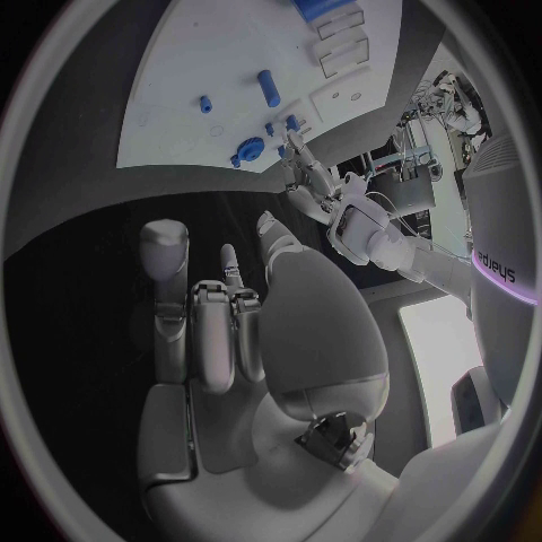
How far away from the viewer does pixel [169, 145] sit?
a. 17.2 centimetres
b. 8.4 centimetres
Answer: a
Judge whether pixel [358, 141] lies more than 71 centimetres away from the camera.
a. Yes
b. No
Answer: b
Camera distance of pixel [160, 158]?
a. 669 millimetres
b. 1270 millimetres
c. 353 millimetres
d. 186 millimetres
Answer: d
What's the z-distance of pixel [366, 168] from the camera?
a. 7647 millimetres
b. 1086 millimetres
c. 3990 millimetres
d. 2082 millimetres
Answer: b
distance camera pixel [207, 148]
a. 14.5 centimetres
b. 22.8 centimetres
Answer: b
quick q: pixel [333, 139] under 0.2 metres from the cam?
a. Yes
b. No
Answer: b
